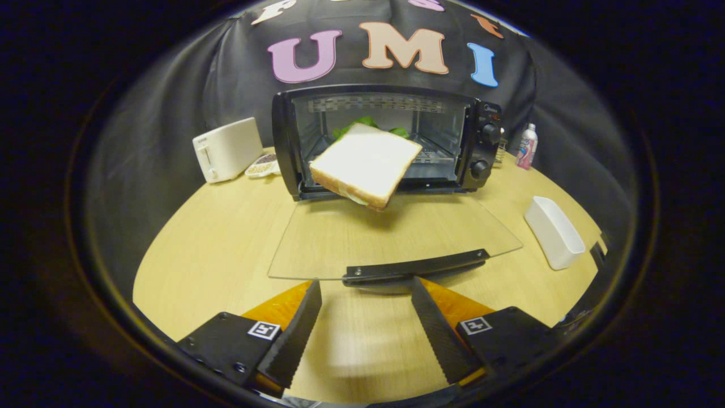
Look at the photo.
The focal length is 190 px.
depth of the knobs at (490, 133)
[m] Reply in plain English.
Answer: Depth: 0.219 metres.
Compute the depth difference, the small dish at (263, 166) minus the wooden table at (215, 243). [m] Reply in plain English.
Answer: Depth difference is 0.200 metres.
Quick one: the white-bread sandwich at (365, 163) or the spot at pixel (429, 175), which is farther out from the camera? Reply in plain English.
Answer: My answer is the spot at pixel (429, 175).
Quick sanity check: the white toaster at (226, 148) more than 0.2 metres out from the camera?
Answer: yes
